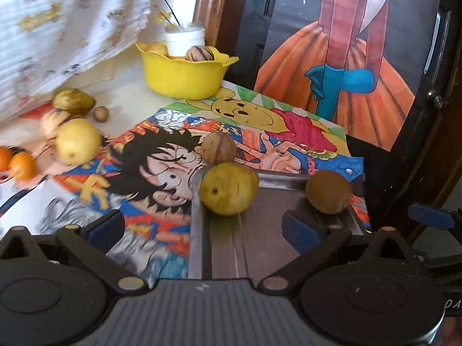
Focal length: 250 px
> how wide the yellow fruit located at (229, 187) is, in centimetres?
about 5 centimetres
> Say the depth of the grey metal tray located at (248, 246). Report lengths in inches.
about 9 inches
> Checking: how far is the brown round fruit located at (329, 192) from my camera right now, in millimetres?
about 259 millimetres
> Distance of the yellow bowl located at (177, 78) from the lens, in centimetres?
about 45 centimetres
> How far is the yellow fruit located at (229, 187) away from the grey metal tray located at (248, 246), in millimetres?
about 60 millimetres
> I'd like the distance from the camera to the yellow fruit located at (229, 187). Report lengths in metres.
about 0.23 metres
